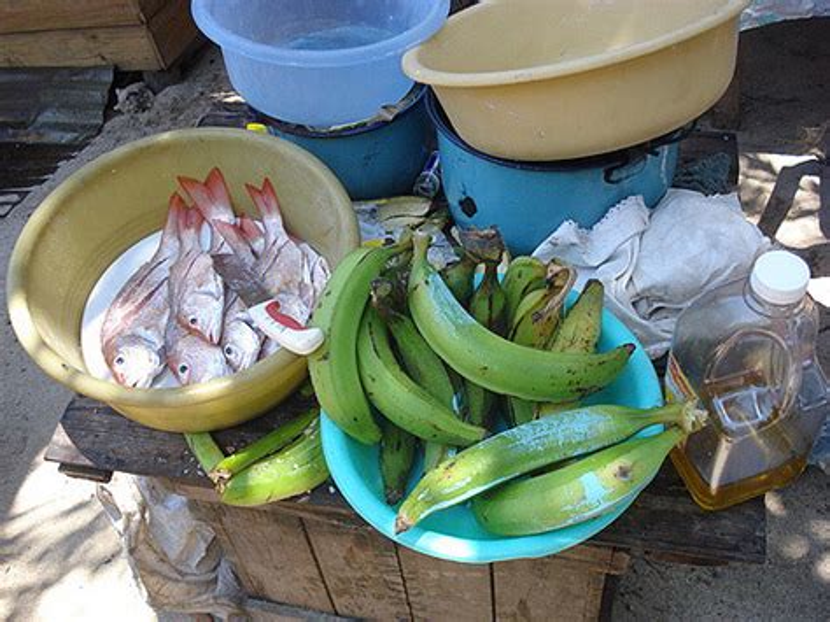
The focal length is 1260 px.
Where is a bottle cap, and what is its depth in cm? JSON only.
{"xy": [780, 277], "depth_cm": 133.7}
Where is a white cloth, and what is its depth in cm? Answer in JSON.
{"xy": [659, 256], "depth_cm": 164.4}
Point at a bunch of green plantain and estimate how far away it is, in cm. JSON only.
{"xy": [445, 349], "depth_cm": 140.1}
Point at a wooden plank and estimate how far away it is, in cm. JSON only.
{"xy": [324, 503], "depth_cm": 158.4}
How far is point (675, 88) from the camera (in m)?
1.533
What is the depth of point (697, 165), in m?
1.904
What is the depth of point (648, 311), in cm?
165.3
